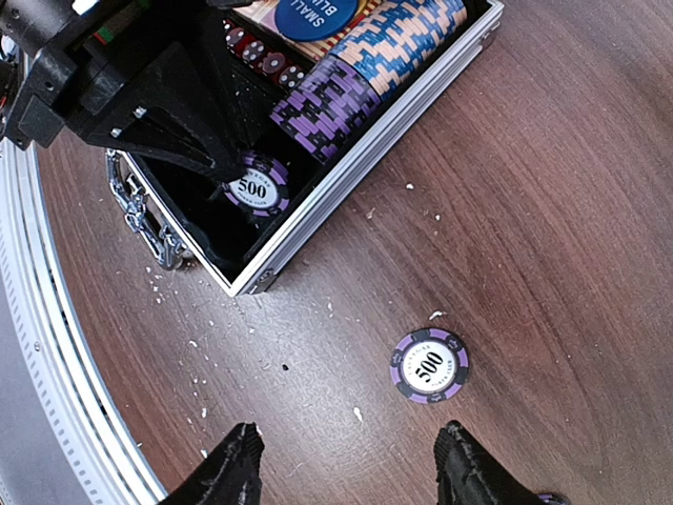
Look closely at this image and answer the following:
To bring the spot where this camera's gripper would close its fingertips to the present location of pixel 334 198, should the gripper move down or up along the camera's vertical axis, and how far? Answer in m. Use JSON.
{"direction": "up", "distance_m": 0.080}

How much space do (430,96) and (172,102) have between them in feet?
0.398

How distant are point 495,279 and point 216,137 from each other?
14.5 centimetres

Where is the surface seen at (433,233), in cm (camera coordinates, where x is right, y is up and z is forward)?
(4.6, 0.9, 17.6)

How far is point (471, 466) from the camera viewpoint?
0.214 feet

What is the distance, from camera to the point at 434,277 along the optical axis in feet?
0.573

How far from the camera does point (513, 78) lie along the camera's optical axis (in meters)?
0.168

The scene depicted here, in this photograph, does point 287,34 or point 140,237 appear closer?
point 287,34

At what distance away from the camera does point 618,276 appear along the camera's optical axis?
0.148m

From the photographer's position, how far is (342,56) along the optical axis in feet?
0.482

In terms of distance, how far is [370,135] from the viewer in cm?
15.4

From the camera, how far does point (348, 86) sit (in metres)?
0.148

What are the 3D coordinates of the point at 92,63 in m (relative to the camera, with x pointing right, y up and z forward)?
(-0.072, 0.054, 0.076)

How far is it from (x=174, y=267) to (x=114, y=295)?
7.6 cm

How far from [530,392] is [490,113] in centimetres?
14.9

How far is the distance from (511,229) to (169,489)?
298 mm

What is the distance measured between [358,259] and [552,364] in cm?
11.7

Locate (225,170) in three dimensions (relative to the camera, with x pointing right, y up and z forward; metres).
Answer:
(-0.055, 0.037, 0.159)

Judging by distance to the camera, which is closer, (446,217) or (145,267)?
(446,217)

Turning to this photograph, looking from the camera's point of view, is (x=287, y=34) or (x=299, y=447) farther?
(x=299, y=447)

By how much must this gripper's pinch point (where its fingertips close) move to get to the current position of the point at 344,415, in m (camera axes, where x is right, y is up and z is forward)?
(0.000, -0.036, 0.090)

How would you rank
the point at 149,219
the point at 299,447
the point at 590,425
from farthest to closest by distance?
the point at 149,219
the point at 299,447
the point at 590,425

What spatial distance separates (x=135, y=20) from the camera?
3.34 inches

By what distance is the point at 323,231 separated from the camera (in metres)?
0.191

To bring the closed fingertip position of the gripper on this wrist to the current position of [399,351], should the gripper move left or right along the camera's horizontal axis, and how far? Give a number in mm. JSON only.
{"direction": "right", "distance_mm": 27}

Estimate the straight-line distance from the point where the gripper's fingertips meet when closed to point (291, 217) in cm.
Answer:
10.1

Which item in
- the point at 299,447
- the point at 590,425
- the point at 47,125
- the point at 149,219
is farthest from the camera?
the point at 149,219
